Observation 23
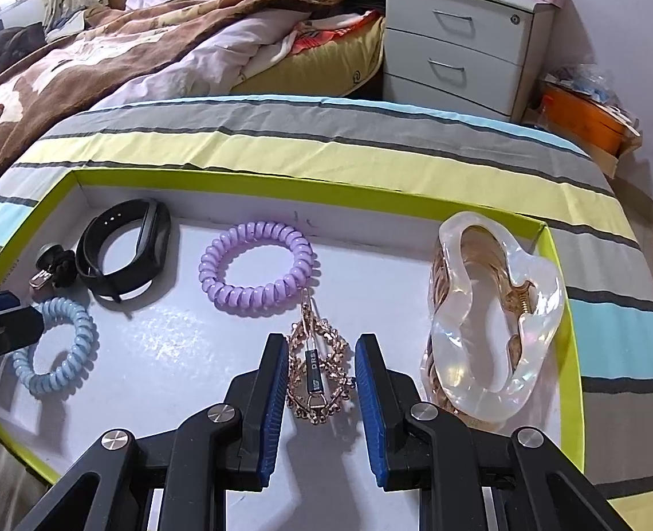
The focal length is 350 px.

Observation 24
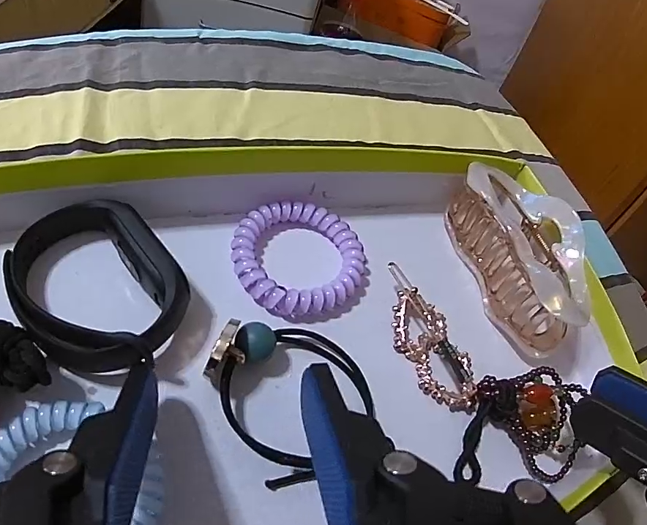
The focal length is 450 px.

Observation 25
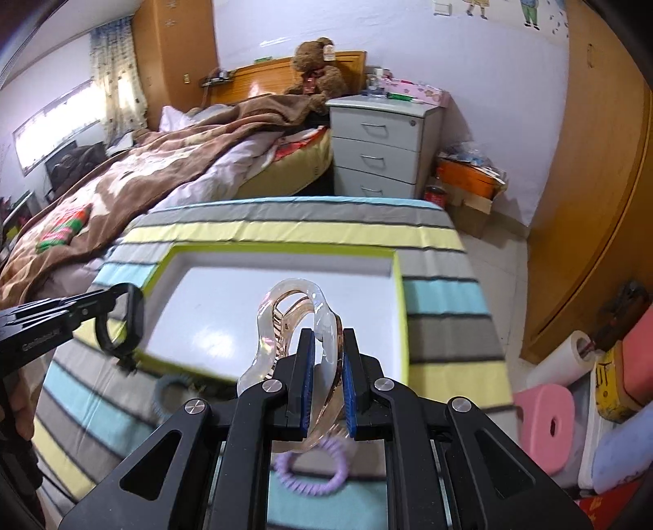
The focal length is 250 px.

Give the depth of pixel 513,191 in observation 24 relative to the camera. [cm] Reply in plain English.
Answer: Roughly 20.4 centimetres.
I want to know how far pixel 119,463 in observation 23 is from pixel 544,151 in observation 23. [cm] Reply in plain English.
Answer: Approximately 31.6 centimetres.
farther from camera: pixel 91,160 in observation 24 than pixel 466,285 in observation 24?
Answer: no
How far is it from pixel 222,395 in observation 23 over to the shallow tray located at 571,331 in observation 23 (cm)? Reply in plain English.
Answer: About 13.4 centimetres apart.
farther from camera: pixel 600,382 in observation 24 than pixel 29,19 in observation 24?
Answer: no
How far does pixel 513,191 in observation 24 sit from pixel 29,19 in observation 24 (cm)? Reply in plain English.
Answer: They're about 73.5 centimetres apart.
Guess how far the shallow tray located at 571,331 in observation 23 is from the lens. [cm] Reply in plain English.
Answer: I'd estimate 10.5 centimetres.
